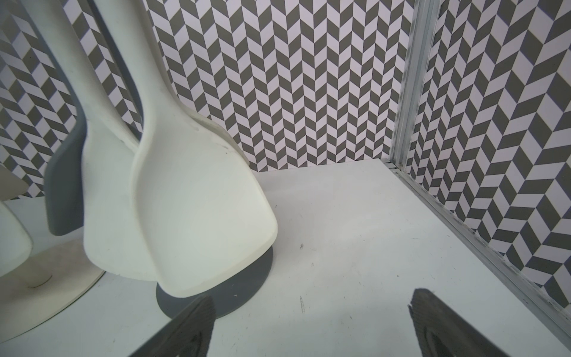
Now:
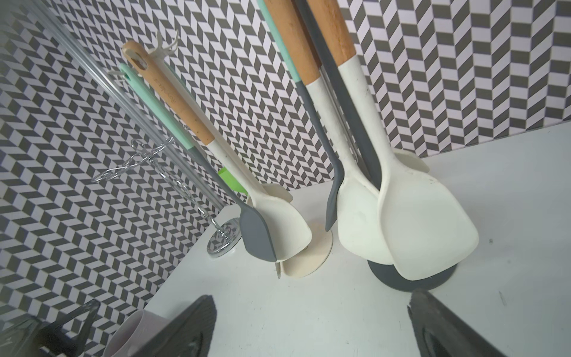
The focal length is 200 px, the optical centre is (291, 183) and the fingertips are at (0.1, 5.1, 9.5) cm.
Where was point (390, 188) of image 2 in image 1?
[157, 139]
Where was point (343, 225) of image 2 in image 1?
[93, 221]
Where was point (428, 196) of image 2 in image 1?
[217, 166]
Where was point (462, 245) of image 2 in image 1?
[257, 241]
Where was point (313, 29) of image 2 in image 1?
out of view
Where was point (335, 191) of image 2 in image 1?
[76, 152]
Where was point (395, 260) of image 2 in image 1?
[159, 267]
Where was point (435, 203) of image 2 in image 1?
[227, 176]
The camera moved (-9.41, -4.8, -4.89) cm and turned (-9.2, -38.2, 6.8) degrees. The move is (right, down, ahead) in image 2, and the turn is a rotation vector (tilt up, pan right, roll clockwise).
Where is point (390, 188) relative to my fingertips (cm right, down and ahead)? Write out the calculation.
Match in image 1: (157, 139)
Lens distortion: small
Corrected for the turn = (157, 139) rotated by (9.2, 38.2, -6.8) degrees = (299, 121)
Parallax in x = 299 − 390 = -91 px
Pixels from centre = 299 − 291 = 8 px
Depth = (focal length × move right − pixels from centre × move ahead) ÷ parallax = (200 × (-9.41) − 8 × (-4.89)) ÷ (-91) = (-1882 − (-39.12)) ÷ (-91) = -1842.88 ÷ (-91) = 20.3 cm
Right of the camera = (x − centre x) × depth ÷ focal length = (390 − 291) × 20.3 ÷ 200 = 10.0 cm
Down from the camera = (y − centre y) × depth ÷ focal length = (188 − 183) × 20.3 ÷ 200 = 0.5 cm
Offset = (right, down, depth) − fingertips = (10.0, 0.5, 20.3) − (0.1, 5.1, 9.5) = (9.9, -4.6, 10.8) cm
Between the fingers? no
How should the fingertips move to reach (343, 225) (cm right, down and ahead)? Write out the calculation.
Match in image 1: (93, 221)
Lens distortion: small
Corrected for the turn = (93, 221) rotated by (9.2, 38.2, -6.8) degrees = (272, 191)
Parallax in x = 272 − 343 = -71 px
Pixels from centre = 272 − 291 = -19 px
Depth = (focal length × move right − pixels from centre × move ahead) ÷ parallax = (200 × (-9.41) − (-19) × (-4.89)) ÷ (-71) = (-1882 − 92.91) ÷ (-71) = -1974.91 ÷ (-71) = 27.8 cm
Right of the camera ≈ 7.1 cm
Down from the camera ≈ 5.4 cm
Offset = (right, down, depth) − fingertips = (7.1, 5.4, 27.8) − (0.1, 5.1, 9.5) = (7.0, 0.3, 18.3) cm
Between the fingers? no
